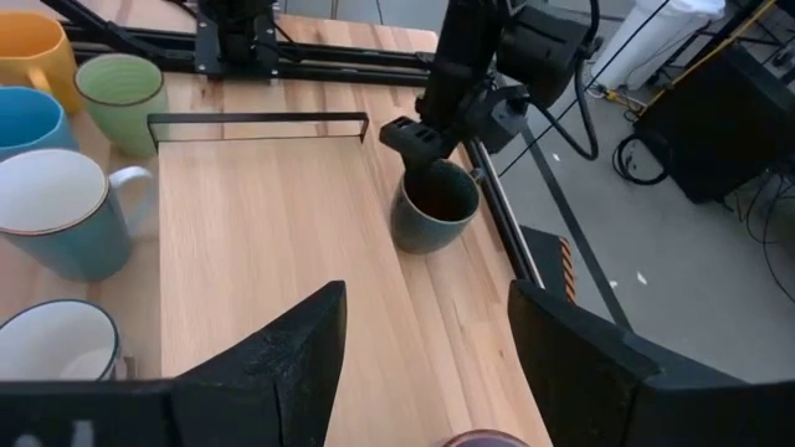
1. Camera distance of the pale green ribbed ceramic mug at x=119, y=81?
~18.7in.
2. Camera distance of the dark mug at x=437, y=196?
~21.1in.
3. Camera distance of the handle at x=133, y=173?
~15.8in.
